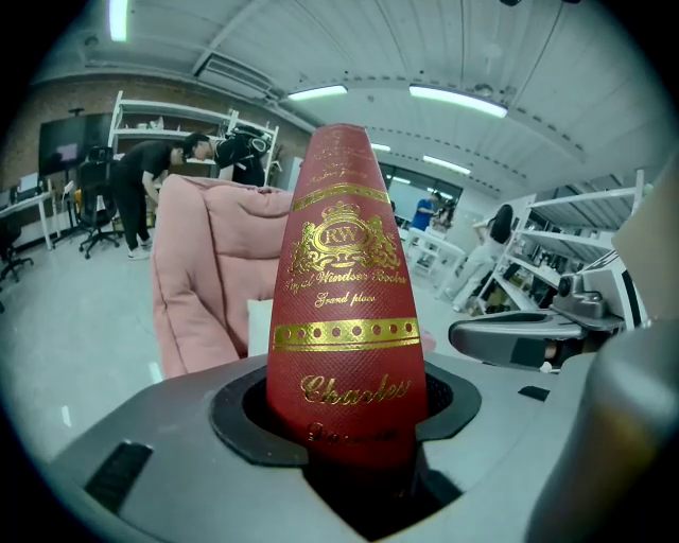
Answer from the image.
What distance separates the point at <284, 138> from the camera? Round it. ~321 centimeters.
Tell me how far into the scene the point at <476, 309> sits, measured from the camera. Round it. ~195 centimeters.
Could you check which is nearer to the camera, the point at <473, 309> or the point at <480, 211>? The point at <473, 309>.
